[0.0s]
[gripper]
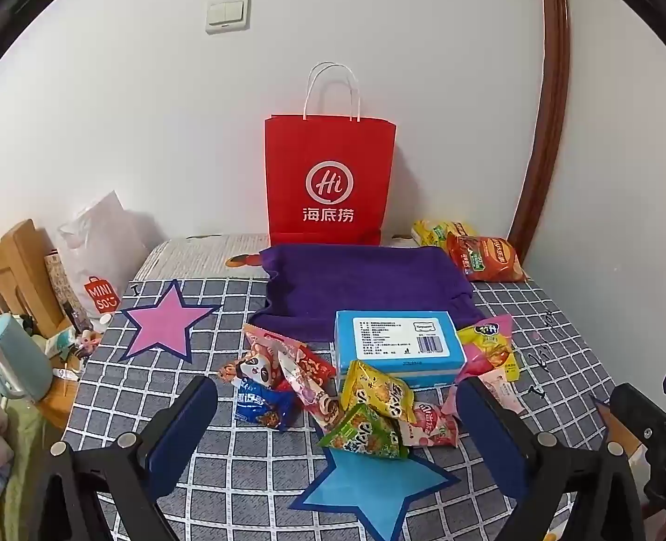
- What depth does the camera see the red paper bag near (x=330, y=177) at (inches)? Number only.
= 19.3
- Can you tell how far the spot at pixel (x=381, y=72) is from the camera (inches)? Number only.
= 19.2
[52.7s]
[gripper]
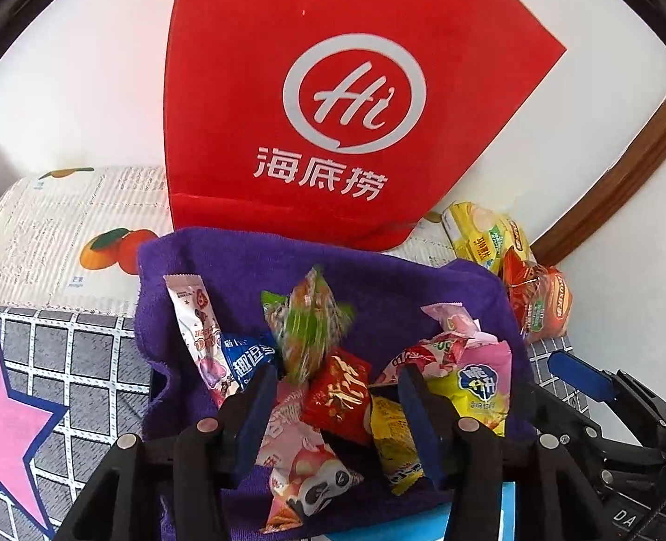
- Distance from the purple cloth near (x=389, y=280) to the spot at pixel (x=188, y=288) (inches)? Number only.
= 6.6
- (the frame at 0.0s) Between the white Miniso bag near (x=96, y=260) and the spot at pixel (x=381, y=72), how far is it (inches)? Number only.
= 27.9
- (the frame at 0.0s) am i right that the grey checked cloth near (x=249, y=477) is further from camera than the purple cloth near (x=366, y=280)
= no
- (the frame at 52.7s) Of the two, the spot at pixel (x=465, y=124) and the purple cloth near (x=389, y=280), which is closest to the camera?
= spot at pixel (x=465, y=124)
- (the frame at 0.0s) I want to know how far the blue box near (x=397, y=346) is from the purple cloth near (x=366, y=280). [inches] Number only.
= 8.2
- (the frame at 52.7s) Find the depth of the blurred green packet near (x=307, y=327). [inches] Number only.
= 6.7
